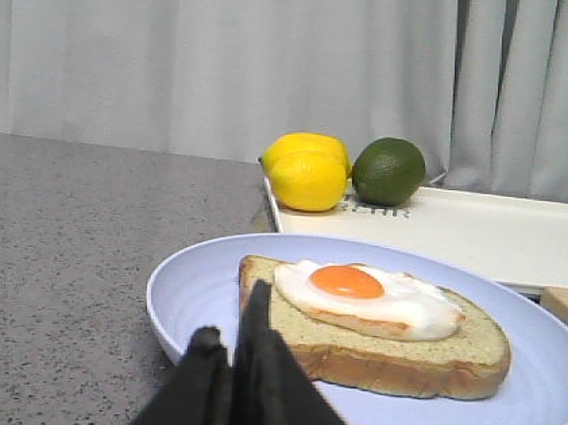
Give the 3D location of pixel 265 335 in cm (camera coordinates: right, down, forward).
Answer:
(-0.3, 2.0, 10.8)

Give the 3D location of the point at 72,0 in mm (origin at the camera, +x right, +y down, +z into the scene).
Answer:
(-230, -230, 713)

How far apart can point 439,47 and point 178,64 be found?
296 millimetres

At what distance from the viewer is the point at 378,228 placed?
1.956 feet

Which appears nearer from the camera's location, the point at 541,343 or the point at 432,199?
the point at 541,343

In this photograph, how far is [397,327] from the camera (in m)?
0.327

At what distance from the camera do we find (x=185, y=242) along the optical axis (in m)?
0.498

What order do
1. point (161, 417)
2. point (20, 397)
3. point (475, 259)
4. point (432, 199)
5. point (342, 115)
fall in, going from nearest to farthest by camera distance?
point (161, 417) < point (20, 397) < point (475, 259) < point (432, 199) < point (342, 115)

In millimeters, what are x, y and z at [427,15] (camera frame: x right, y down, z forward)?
(160, -221, 763)

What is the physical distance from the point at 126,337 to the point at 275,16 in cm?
50.2

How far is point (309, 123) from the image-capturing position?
79.7cm

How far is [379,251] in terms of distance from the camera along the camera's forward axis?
0.449 m

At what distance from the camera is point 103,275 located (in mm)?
415

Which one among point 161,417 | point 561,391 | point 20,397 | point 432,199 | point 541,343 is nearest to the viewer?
point 161,417

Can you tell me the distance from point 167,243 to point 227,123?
0.323 meters

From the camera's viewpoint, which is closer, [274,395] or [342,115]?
[274,395]

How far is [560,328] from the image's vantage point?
0.362 m

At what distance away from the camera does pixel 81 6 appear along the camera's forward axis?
28.20 inches

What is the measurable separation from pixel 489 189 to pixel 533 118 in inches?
3.88

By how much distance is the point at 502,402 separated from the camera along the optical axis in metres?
0.327

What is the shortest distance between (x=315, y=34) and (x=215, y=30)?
11.4 cm

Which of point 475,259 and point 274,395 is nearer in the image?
point 274,395

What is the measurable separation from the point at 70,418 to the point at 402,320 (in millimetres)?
163
